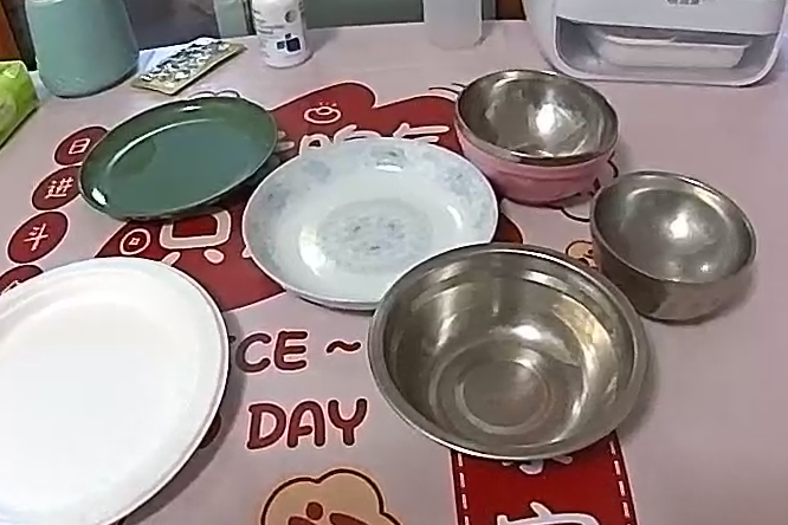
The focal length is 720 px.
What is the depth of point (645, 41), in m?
0.598
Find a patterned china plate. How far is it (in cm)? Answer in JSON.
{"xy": [372, 219], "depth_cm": 52.4}
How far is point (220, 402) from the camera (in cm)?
43.6
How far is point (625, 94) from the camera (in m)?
0.633
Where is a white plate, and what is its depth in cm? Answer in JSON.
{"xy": [70, 401], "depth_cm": 44.3}
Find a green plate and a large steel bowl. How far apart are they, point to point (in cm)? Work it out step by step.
Green plate: at (179, 157), depth ~ 59.9 cm
Large steel bowl: at (509, 350), depth ~ 43.8 cm
Gap in the image plane ~ 30.6 cm
Depth gap = 59.9 - 43.8 = 16.1 cm
Straight-line distance = sqrt(gap in the image plane**2 + depth gap**2) = sqrt(30.6**2 + 16.1**2) = 34.6 cm
